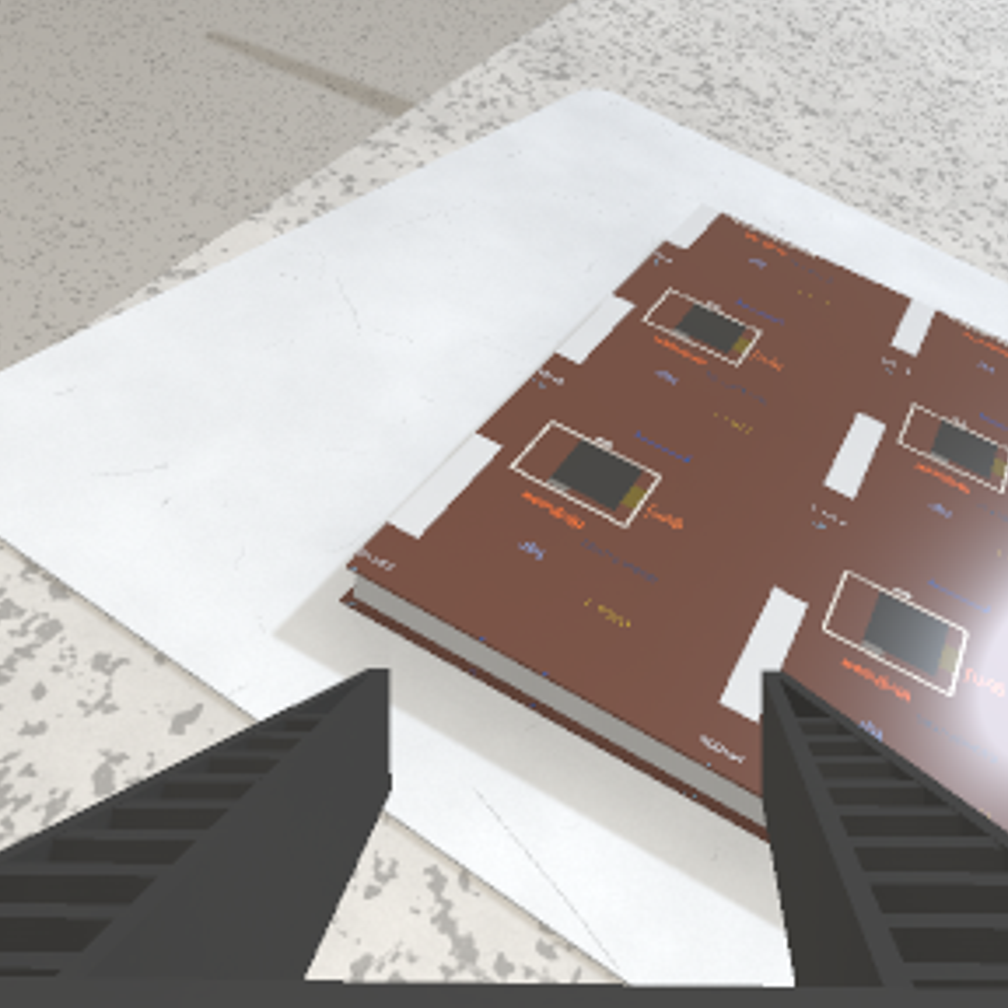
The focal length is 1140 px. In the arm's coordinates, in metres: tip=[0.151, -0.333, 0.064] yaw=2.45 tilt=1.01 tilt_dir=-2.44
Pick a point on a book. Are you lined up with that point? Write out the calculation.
Book: at (757, 526)
Going straight down, the gripper lands at: (484, 963)
Offset right in the image: about 0.048 m
Offset up in the image: about 0.097 m
Image right, in the arm's axes = (cos(yaw), sin(yaw)) = (cos(2.45), sin(2.45)) = (-0.770, 0.638)
Image up, in the arm's axes = (-sin(yaw), cos(yaw)) = (-0.638, -0.770)
Move = offset right * image right + offset up * image up = 0.048 * (-0.770, 0.638) + 0.097 * (-0.638, -0.770) = (-0.099, -0.044) m
Goal = tip + move = (0.151, -0.333) + (-0.099, -0.044) = (0.052, -0.377) m
Length of the move = sqrt((-0.099)^2 + (-0.044)^2) = 0.108 m
Lined up (within 0.02 m)? 0.108 >= 0.02, so no
